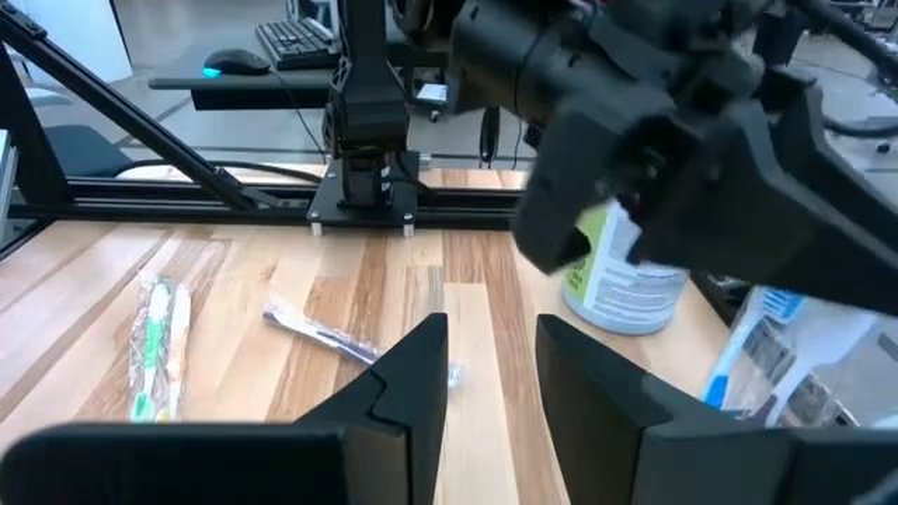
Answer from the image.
[INFO] the white toothbrush seen at <831, 328> in-plane gripper correction: right: 5.3 inches, down: 1.2 inches
[INFO] tool tip to the white toothbrush seen at <831, 328> along axis: 2.1 inches
